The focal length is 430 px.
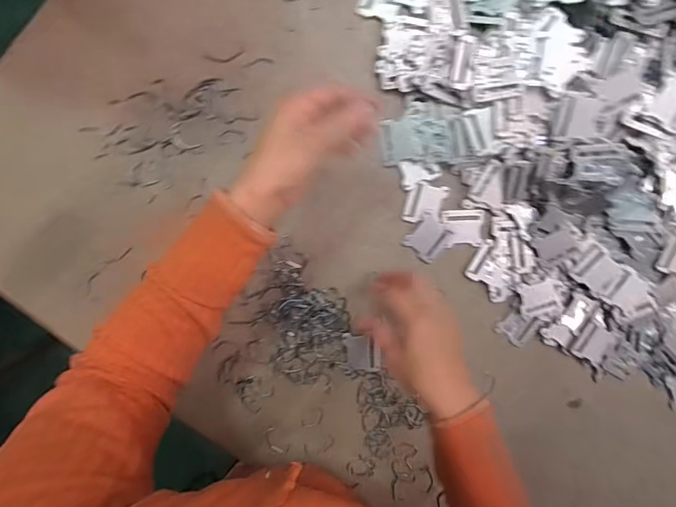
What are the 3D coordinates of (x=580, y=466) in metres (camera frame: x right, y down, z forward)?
(0.331, 0.290, 0.585)

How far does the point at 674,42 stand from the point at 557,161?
0.157m

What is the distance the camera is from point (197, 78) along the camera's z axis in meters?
0.451

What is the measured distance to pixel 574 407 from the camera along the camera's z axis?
0.566 meters

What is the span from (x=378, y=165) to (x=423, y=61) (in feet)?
0.380

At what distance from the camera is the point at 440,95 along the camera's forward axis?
45.0cm

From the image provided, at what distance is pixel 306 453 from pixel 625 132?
52.0 centimetres

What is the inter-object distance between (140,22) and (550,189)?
18.62 inches

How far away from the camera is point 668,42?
1.447 ft

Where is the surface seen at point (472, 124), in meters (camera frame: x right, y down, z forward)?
(0.142, -0.137, 0.455)

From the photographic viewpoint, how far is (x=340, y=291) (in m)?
0.501

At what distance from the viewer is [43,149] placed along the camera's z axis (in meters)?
0.445

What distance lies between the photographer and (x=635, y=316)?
0.524 meters

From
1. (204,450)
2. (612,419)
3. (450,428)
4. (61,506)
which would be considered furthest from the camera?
(612,419)

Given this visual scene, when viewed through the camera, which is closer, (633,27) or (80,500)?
(80,500)

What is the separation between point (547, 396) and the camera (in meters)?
0.556

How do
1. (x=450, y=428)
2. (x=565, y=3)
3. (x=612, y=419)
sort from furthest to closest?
(x=612, y=419), (x=565, y=3), (x=450, y=428)

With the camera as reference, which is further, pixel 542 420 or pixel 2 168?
pixel 542 420

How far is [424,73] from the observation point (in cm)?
44.7

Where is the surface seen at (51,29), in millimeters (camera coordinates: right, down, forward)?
(-283, -223, 426)

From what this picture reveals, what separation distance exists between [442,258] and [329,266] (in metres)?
0.134

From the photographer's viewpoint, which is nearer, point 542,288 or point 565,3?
point 565,3

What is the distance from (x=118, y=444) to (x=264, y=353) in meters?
0.248
